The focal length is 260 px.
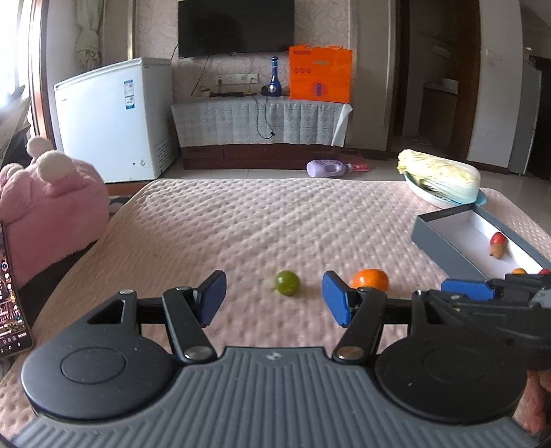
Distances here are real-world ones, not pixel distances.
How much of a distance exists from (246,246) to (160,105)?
1.712m

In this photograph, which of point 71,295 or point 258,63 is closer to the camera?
point 71,295

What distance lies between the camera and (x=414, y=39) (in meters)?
2.479

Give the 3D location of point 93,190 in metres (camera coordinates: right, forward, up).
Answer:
(-0.269, 0.311, 0.039)

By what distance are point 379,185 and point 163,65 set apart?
181.0 cm

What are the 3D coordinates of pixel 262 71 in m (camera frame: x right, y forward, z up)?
(-0.102, 1.844, 1.170)

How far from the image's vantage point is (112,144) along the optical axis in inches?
58.55

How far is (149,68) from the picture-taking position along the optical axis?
1351mm

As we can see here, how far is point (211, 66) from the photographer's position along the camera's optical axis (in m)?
1.819

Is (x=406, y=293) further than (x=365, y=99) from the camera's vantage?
No

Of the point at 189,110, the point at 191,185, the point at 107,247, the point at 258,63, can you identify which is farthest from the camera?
the point at 258,63

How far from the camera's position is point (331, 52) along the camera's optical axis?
1.376m

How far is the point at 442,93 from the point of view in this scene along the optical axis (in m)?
2.471

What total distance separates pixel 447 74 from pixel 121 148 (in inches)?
158.20

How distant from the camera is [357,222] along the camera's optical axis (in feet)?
1.325

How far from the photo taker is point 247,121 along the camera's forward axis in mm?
1662

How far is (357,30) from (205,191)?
202.3 cm
